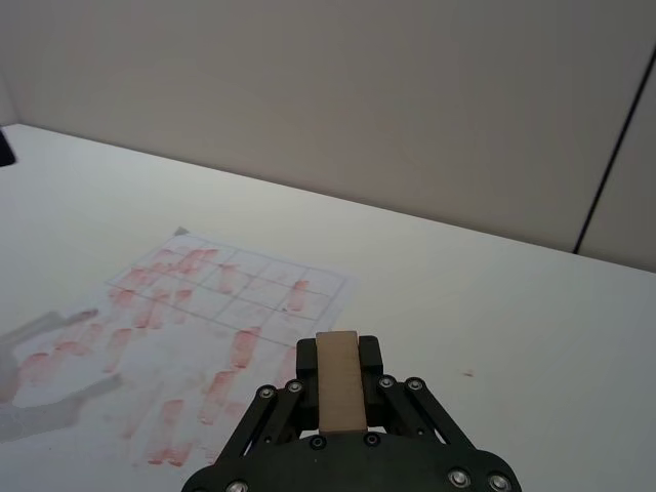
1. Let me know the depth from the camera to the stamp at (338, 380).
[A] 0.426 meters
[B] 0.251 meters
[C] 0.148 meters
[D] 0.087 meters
[C]
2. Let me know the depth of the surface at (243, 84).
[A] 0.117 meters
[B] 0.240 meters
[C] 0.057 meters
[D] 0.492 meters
[D]
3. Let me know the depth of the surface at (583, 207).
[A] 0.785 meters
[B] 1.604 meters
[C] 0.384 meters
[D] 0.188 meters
[C]
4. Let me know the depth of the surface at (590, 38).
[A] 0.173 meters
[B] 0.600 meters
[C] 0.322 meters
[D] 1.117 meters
[C]
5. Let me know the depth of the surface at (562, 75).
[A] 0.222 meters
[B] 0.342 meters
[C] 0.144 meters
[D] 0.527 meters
[B]
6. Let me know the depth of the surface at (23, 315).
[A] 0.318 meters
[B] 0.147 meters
[A]
